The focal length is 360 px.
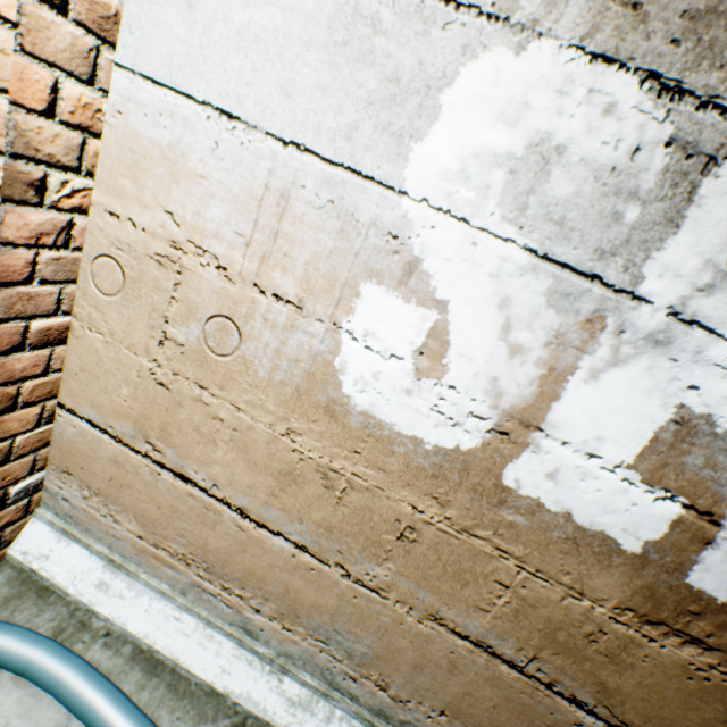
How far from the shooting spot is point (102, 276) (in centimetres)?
102

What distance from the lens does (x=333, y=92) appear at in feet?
2.52

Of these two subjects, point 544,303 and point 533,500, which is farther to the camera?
point 533,500

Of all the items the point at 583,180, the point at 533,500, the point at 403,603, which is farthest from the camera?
the point at 403,603

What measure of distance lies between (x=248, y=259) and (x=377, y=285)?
33 cm

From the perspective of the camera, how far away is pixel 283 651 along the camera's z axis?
3.93 ft

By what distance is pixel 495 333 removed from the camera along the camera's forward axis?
81 centimetres

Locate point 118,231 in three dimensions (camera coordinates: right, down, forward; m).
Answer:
(-0.65, -0.35, 0.97)

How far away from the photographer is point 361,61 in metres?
0.74

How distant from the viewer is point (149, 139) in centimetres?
89

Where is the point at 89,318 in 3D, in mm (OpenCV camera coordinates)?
(-801, -131, 1062)

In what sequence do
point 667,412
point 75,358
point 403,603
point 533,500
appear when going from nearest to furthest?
1. point 667,412
2. point 533,500
3. point 403,603
4. point 75,358

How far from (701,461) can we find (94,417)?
161cm

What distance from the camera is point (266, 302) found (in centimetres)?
92

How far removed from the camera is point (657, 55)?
63 centimetres

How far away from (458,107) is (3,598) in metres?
1.91

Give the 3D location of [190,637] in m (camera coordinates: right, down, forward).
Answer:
(-0.58, 0.92, 1.21)

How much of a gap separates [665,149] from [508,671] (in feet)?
4.28

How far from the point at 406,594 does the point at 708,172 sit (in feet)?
3.87

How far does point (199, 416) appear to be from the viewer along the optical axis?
105 centimetres

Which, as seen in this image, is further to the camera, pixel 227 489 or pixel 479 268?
pixel 227 489

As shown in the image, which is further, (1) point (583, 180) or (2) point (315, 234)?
(2) point (315, 234)

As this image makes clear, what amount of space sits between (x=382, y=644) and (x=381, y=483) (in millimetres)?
544
